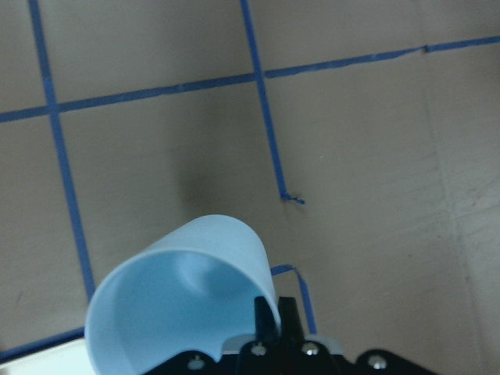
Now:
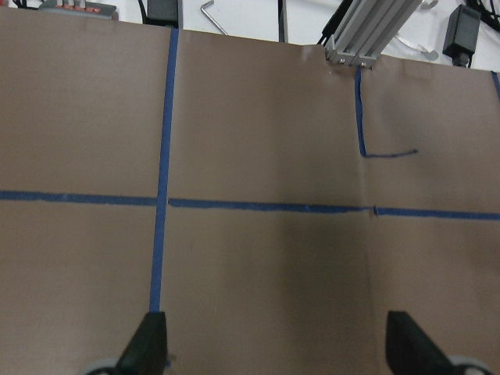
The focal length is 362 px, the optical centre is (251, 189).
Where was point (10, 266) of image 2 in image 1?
[160, 155]
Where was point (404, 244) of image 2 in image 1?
[447, 76]
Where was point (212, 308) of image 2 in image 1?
[318, 154]
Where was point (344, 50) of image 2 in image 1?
out of view
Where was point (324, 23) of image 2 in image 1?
out of view
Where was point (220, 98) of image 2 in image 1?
out of view
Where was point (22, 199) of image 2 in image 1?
[146, 99]
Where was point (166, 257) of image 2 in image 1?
[274, 123]
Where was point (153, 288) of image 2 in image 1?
[272, 149]
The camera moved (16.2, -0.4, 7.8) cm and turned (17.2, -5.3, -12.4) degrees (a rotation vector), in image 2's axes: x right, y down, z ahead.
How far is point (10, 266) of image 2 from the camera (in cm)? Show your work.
In image 1: (160, 155)
Lens distortion: small
Without the rotation = (160, 155) rotated by (-17.2, 5.3, 12.4) degrees = (192, 248)
Parallax in x = 192 - 10 = 182 px
Pixels from centre = 192 - 251 = -59 px
Depth = (focal length · move right - pixels from centre · move ahead) / parallax = (362 · 16.2 - (-59) · 7.8) / 182 = (5864.4 - (-460.2)) / 182 = 6324.6 / 182 = 34.8 cm
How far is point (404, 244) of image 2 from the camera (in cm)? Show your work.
In image 1: (447, 76)
Lens distortion: small
Without the rotation = (447, 76) rotated by (-17.2, 5.3, 12.4) degrees = (495, 233)
Parallax in x = 495 - 404 = 91 px
Pixels from centre = 495 - 251 = 244 px
Depth = (focal length · move right - pixels from centre · move ahead) / parallax = (362 · 16.2 - 244 · 7.8) / 91 = (5864.4 - 1903.2) / 91 = 3961.2 / 91 = 43.5 cm
